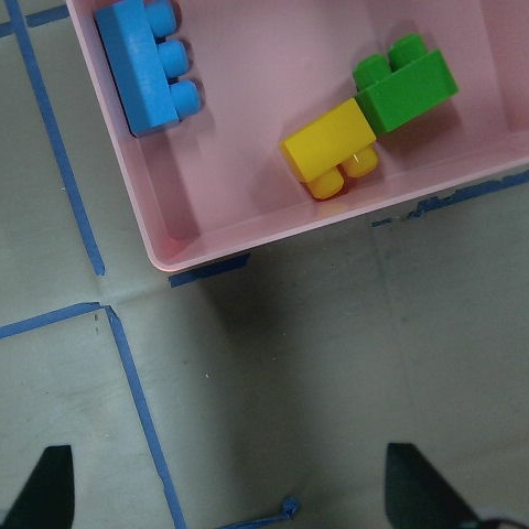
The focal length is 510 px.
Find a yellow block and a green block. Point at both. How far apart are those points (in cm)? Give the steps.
Yellow block: at (337, 140), depth ≈ 39.9 cm
Green block: at (399, 90), depth ≈ 39.3 cm
Difference across the image ≈ 5.9 cm
Depth difference = 39.9 - 39.3 = 0.6 cm
Total distance = √(difference across the image² + depth difference²) = √(5.9² + 0.6²) = 5.9 cm
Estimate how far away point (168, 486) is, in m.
0.470
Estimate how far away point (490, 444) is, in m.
0.468
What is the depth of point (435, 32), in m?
0.419
